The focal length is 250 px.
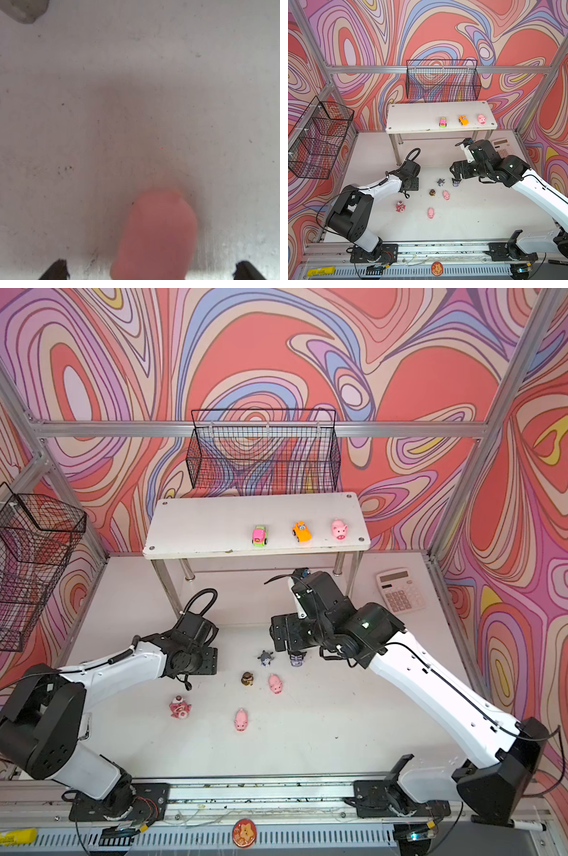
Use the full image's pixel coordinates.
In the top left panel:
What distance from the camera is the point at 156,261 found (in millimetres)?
96

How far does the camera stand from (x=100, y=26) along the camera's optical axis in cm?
11.4

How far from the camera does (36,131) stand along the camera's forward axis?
118 millimetres

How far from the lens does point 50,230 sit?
0.398 feet

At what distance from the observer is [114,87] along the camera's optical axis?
11.5 centimetres

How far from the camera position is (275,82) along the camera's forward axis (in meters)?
0.110

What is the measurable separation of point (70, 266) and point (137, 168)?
0.056 meters

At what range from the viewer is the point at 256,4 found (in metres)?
0.109

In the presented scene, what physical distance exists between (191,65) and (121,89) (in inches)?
1.35

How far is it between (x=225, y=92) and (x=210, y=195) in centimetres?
4.6

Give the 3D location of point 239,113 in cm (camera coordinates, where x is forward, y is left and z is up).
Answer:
(11.2, -4.6, 1.2)

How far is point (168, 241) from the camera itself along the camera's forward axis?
9.5 centimetres

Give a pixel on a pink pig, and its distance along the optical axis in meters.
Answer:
(154, 249), 0.095 meters

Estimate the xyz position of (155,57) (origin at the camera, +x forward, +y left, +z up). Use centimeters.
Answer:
(11.3, -0.8, 3.6)

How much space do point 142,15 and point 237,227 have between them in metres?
0.104
